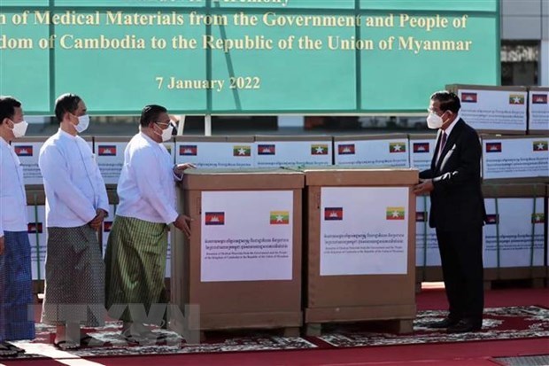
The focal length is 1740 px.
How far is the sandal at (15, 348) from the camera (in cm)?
1261.6
